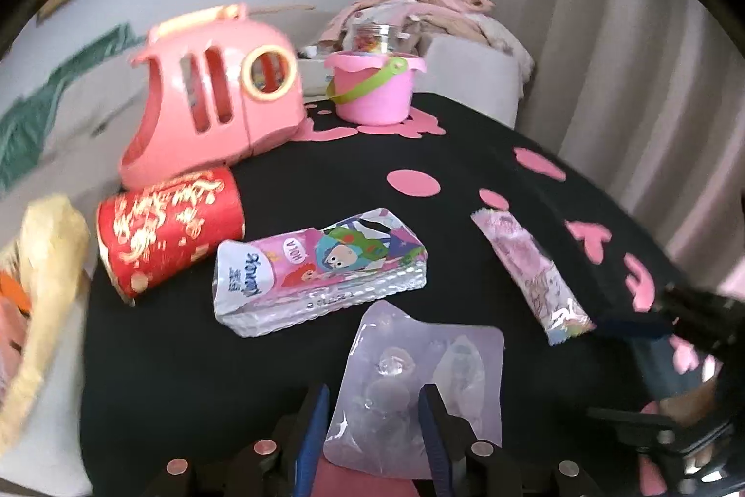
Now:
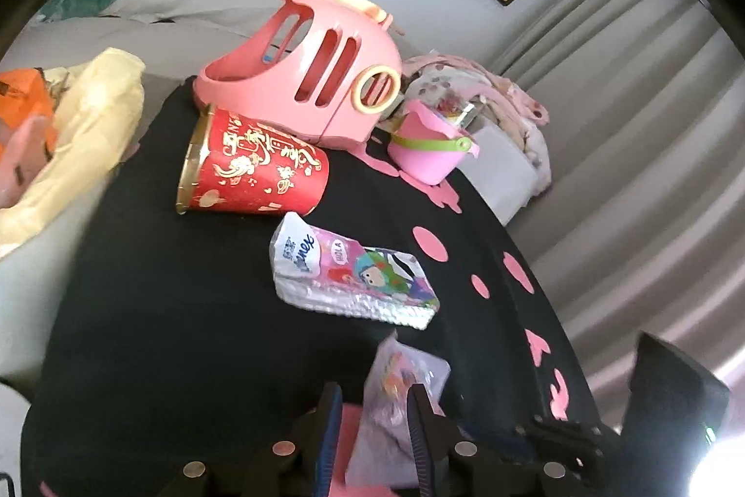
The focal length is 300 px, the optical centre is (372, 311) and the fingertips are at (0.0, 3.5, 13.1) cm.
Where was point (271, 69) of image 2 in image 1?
[157, 125]
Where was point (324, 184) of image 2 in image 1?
[237, 199]
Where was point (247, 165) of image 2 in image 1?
[146, 236]
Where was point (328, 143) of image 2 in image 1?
[265, 146]
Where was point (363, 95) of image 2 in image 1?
[263, 85]
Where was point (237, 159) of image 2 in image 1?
[135, 237]
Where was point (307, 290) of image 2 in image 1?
[253, 316]
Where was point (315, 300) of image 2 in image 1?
[267, 322]
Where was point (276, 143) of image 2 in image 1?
[164, 196]
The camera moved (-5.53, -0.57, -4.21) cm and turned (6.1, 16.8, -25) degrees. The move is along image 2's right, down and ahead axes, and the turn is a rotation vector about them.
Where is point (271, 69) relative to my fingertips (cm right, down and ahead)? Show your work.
Same point in image 1: (157, 125)
Lens distortion: too large to triangulate
Depth ≈ 17.2 cm
Right of the camera ≈ -8.2 cm
Down from the camera ≈ -19.5 cm
Offset = (right, down, depth) − fingertips = (-8.2, -19.5, 17.2) − (0.0, 3.5, 13.1) = (-8.2, -23.0, 4.1) cm
Would the fingertips close on that exact spot? no
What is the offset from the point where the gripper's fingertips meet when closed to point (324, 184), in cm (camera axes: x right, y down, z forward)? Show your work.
Same point in image 1: (237, 199)
Lens distortion: noticeable, but triangulation still works here
Without the rotation = (237, 199) rotated by (-6.1, -16.8, 25) degrees = (191, 147)
Shift in x = 191 − 324 = -133 px
Pixels from centre = 191 − 372 = -181 px
Depth = (focal length × move right − pixels from centre × move ahead) / shift = (300 × (-5.53) − (-181) × (-4.21)) / (-133) = (-1659 − 762.01) / (-133) = -2421.01 / (-133) = 18.2 cm
Right of the camera ≈ -3.2 cm
Down from the camera ≈ -8.3 cm
Offset = (right, down, depth) − fingertips = (-3.2, -8.3, 18.2) − (0.0, 3.5, 13.1) = (-3.2, -11.8, 5.1) cm
Would the fingertips close on that exact spot? no
